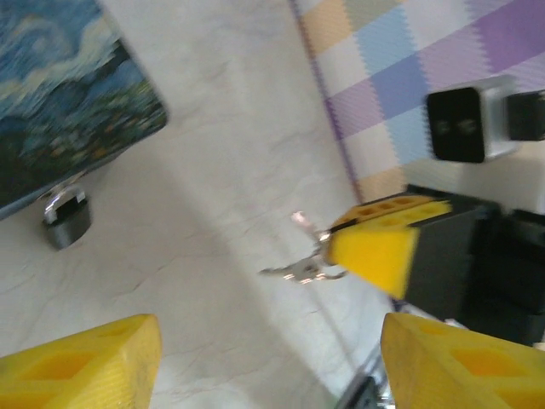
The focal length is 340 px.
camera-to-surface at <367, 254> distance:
15.6 cm.
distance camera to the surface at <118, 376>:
6.9 cm.
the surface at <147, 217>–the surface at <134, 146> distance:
6.5 cm.
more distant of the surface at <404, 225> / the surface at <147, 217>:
The surface at <147, 217>.
